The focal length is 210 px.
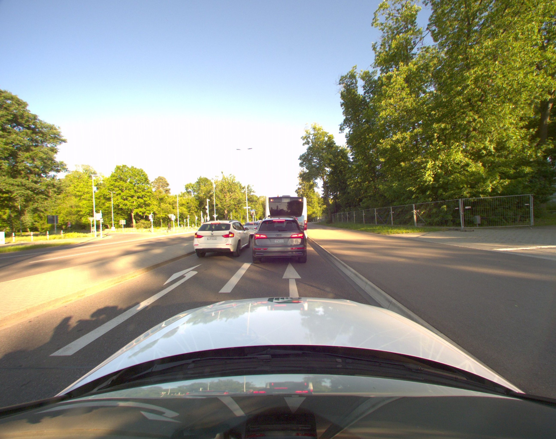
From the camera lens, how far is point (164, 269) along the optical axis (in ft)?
21.9

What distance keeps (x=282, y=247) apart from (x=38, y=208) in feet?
118

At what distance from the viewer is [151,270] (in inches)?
258

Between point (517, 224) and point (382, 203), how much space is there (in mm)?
10429

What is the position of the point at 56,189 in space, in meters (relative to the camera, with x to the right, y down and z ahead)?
(-30.01, -3.81, 27.65)

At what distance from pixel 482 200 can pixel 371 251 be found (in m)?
12.9

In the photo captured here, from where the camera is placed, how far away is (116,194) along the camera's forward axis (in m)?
69.4

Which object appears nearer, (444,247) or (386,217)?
(444,247)

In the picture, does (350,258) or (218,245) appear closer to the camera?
(350,258)

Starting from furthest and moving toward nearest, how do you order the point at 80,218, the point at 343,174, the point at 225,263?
the point at 80,218 → the point at 343,174 → the point at 225,263

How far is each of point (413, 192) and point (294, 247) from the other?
1602cm

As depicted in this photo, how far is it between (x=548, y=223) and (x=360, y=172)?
17.7 meters

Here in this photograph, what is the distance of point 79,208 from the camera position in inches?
2602

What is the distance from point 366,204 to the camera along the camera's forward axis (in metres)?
27.2

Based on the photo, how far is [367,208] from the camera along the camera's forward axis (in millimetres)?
27936

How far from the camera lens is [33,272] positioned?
6.52 metres

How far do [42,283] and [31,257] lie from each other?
8.57 metres

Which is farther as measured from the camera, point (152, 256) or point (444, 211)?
point (444, 211)

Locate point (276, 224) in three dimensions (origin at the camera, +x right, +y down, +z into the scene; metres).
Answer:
(-0.17, 0.20, 6.80)

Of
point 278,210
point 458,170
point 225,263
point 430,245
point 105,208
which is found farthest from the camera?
point 105,208

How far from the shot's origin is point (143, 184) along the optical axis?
68898 millimetres

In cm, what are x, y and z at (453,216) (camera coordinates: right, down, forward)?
(1412, -18, 1712)

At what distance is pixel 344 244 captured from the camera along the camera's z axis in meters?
10.1
